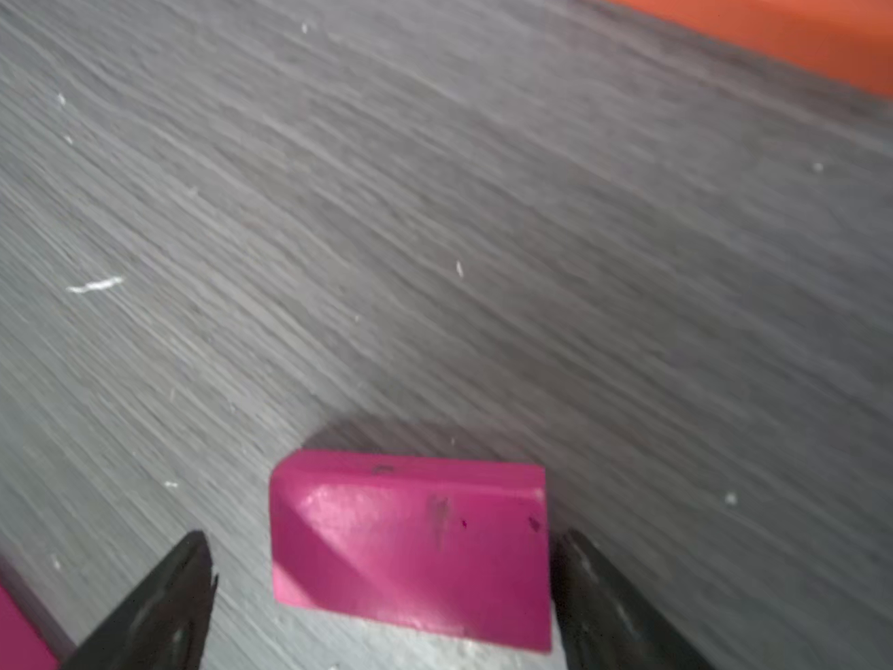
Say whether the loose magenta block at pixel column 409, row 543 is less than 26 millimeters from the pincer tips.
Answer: Yes
